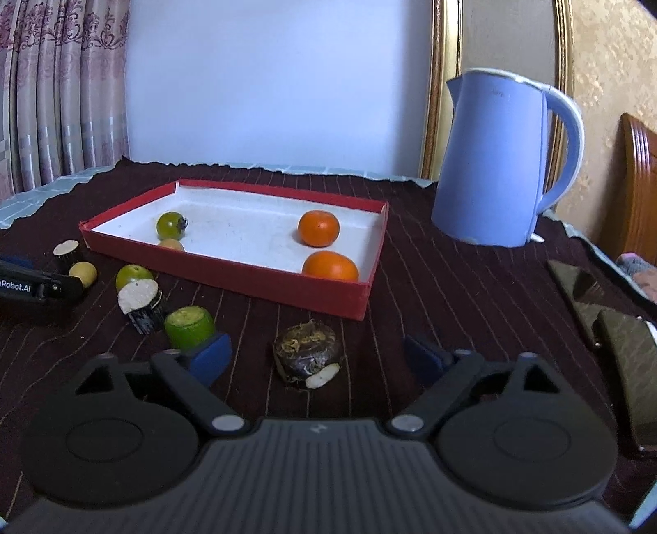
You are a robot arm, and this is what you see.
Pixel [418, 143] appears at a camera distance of 80.8 centimeters.
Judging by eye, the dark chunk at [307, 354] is 15.6 centimeters from the camera.
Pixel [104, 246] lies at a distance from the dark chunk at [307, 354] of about 25.2 centimeters.
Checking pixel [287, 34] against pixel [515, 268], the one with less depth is pixel [515, 268].
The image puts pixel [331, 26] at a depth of 70.9 centimeters.
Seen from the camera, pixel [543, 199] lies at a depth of 32.2 centimeters.
